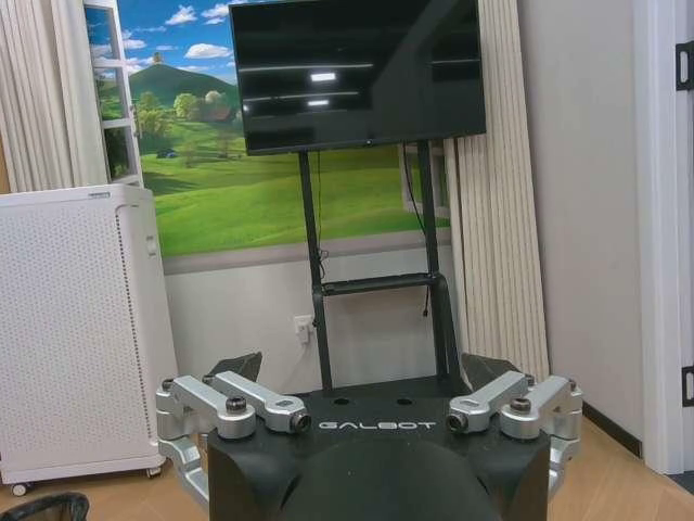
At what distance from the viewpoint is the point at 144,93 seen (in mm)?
1884

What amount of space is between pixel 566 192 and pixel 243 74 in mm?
1325

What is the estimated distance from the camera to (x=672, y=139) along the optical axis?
1156mm

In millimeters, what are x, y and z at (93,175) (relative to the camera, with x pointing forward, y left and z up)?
(1792, 1049, 378)

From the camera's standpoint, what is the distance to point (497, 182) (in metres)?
1.813

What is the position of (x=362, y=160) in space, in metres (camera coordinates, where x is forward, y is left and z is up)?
(1.935, -0.099, 0.474)

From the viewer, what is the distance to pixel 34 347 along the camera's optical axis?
1457 mm

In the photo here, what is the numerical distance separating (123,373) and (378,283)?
1.005 metres

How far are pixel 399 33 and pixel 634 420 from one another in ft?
5.339

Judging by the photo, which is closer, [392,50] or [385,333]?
[392,50]

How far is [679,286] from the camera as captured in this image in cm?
120.5

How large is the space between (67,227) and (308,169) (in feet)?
2.990

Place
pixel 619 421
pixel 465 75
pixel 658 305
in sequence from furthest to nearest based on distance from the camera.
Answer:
pixel 465 75 > pixel 619 421 > pixel 658 305

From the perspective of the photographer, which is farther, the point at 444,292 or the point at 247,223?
the point at 247,223

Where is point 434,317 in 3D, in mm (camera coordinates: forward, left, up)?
(1920, -422, -241)

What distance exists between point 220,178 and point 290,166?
1.052 feet

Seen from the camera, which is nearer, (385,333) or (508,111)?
(508,111)

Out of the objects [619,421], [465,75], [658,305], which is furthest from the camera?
[465,75]

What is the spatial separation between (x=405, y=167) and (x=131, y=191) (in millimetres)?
1140

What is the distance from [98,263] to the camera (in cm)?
143.4

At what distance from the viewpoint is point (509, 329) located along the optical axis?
1878 mm

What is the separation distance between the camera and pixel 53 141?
5.715 feet

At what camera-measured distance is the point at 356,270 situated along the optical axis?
1.991 meters
